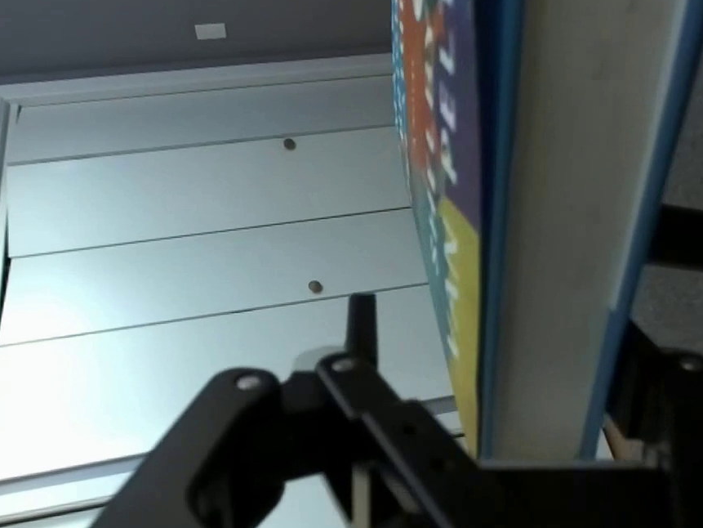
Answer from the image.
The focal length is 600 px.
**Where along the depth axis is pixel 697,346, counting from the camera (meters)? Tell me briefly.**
Estimated at 0.89m.

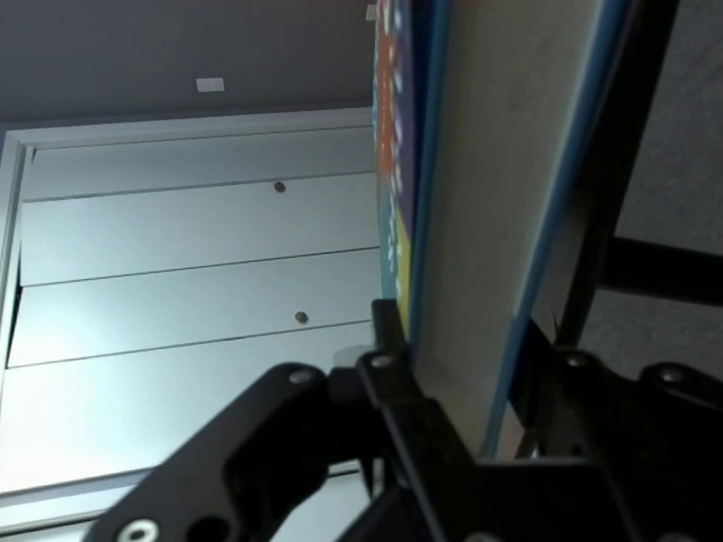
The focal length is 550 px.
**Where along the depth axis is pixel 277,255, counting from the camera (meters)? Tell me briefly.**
Estimated at 2.39m.

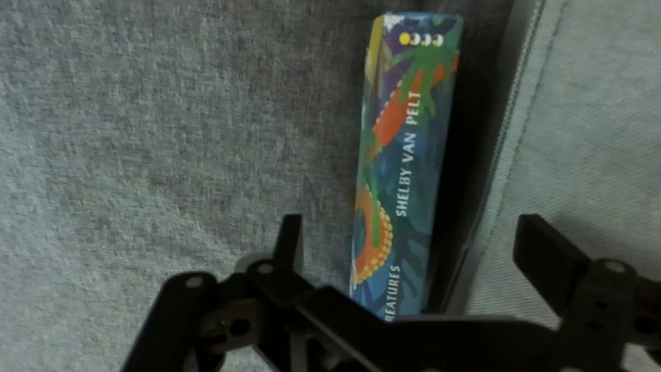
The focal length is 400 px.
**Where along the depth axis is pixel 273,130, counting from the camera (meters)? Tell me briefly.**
Estimated at 0.32m.

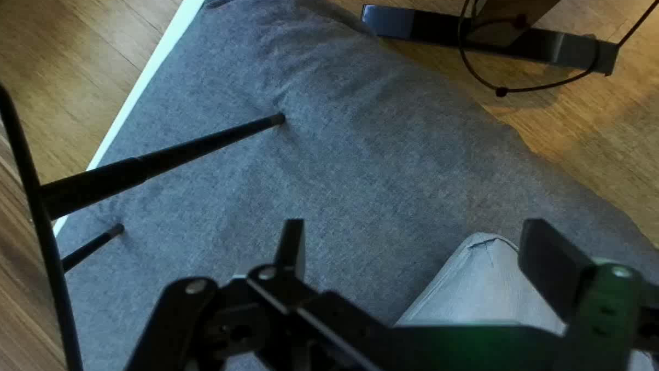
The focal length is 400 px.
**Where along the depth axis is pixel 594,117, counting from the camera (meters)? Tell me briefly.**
Estimated at 1.03m.

